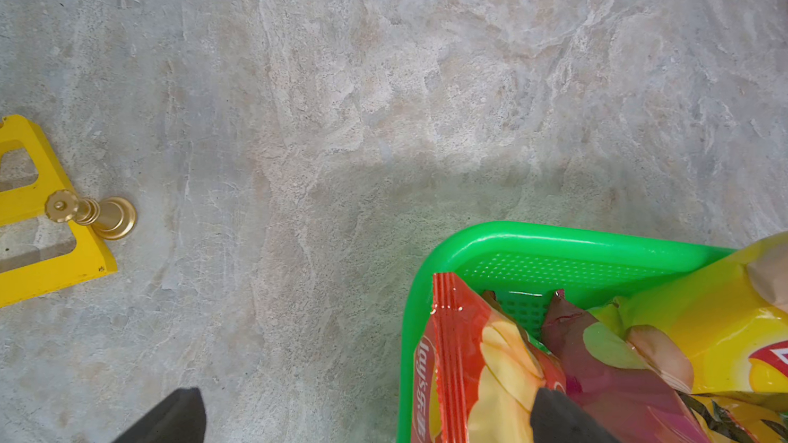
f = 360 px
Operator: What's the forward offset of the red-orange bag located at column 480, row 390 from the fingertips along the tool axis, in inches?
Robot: approximately 1.1 in
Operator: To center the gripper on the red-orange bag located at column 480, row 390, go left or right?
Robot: right
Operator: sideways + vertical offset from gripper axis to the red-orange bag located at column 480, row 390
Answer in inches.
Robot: right: 1.7 in and down: 1.3 in
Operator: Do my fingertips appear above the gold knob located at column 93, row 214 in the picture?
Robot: no
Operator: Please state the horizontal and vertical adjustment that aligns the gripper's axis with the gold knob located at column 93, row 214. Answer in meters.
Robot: left: 0.181 m and down: 0.025 m
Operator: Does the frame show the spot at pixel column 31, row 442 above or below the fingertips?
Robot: below
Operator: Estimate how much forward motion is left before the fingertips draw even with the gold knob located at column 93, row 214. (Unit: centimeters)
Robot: approximately 14.2 cm
